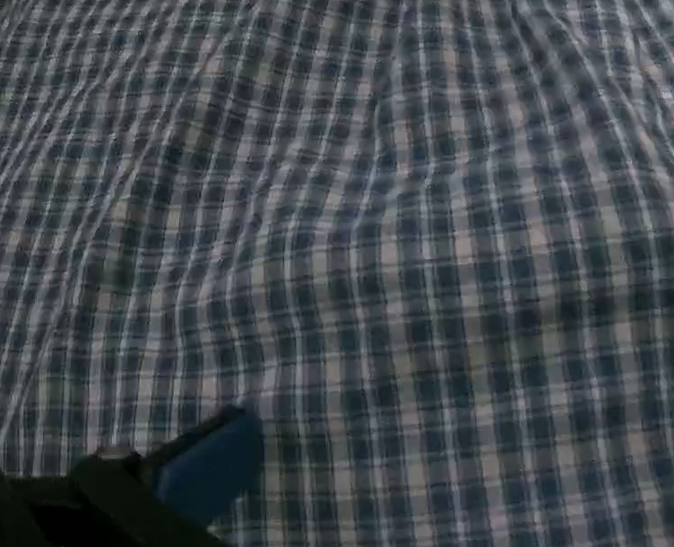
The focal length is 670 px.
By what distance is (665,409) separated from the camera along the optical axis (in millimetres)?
119

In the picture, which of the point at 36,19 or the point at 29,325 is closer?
the point at 29,325

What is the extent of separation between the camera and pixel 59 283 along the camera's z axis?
0.161m

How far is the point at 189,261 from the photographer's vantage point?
153 millimetres

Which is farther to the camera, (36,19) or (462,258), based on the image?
(36,19)

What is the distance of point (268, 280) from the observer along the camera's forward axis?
14.0 cm

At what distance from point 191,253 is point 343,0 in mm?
95

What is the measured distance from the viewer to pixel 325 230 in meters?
0.142

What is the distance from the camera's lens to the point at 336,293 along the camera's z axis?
0.135 m

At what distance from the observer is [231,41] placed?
184 millimetres

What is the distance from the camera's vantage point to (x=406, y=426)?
0.128 meters

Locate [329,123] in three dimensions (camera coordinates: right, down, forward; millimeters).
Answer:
(-3, -40, 177)

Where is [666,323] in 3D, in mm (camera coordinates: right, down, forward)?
(65, 10, 120)

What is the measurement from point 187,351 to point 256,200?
39 mm

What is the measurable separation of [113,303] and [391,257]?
0.068 meters

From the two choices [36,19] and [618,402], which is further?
[36,19]

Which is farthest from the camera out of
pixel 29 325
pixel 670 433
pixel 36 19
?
pixel 36 19

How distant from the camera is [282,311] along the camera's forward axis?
138 mm

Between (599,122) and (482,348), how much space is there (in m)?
0.057

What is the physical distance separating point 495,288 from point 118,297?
0.284 ft

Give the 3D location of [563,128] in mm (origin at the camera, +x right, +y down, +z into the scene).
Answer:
(50, -33, 142)

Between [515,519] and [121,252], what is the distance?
10.8cm

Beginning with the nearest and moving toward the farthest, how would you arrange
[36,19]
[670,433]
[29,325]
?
[670,433] < [29,325] < [36,19]
